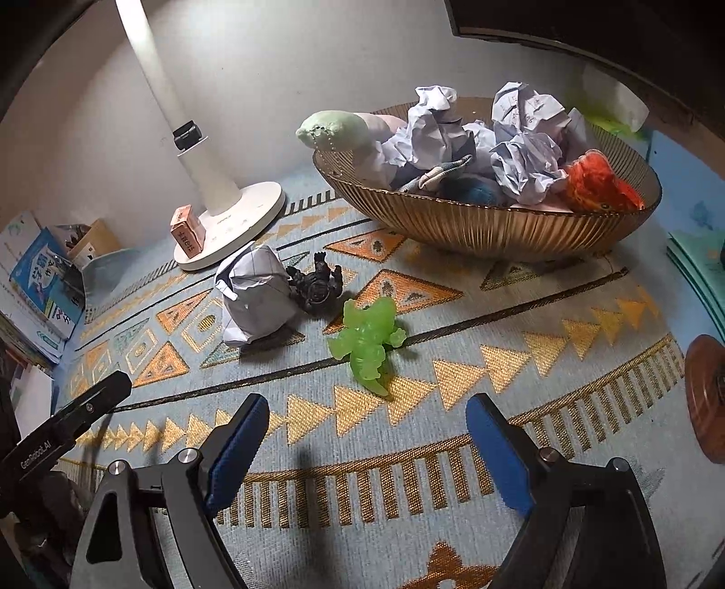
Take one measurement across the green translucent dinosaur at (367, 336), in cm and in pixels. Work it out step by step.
Real span ≈ 4.5 cm
Edge pixels: (355, 379), (379, 297)
Span in the image = √((379 - 355)² + (379 - 297)²) = 85 px
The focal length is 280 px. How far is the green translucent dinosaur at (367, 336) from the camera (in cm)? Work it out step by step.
Depth = focal length · real span / span in the image = 280 · 4.5 / 85 = 14.8 cm
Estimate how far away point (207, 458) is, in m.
0.07
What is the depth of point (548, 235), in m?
0.09
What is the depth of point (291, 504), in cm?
11.0
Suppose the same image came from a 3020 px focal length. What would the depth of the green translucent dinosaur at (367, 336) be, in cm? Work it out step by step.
Depth = focal length · real span / span in the image = 3020 · 4.5 / 85 = 159.9 cm
